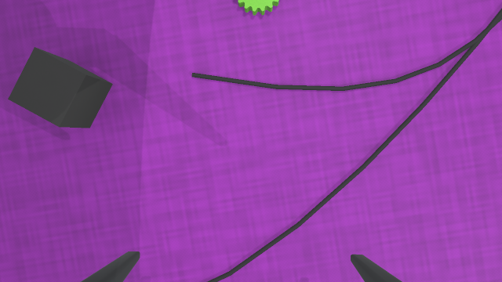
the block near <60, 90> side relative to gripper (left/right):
left
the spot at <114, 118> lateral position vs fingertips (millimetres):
93 to the left
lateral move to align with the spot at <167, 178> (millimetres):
55 to the left
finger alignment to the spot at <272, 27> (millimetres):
18 to the right, then 127 up
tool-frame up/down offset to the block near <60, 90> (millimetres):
80 up
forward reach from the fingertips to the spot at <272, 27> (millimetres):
82
